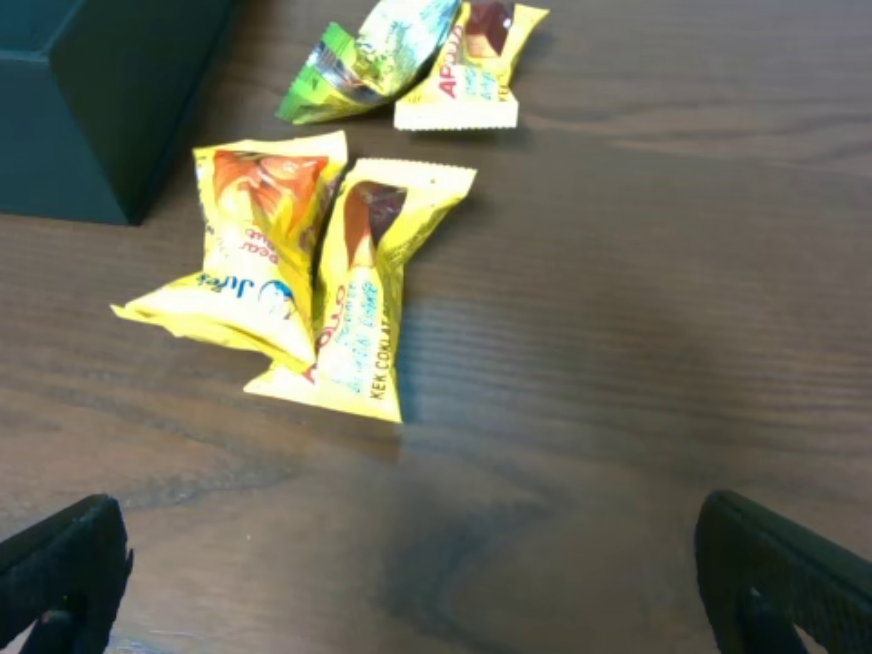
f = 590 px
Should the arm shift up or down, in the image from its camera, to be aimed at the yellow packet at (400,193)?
up

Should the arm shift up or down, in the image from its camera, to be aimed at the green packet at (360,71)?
up

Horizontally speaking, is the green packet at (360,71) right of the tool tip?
no

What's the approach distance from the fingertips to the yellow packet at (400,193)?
15.0 cm

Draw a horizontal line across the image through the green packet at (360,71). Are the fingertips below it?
yes

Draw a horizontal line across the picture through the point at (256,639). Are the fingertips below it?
no

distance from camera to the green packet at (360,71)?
25.8 cm

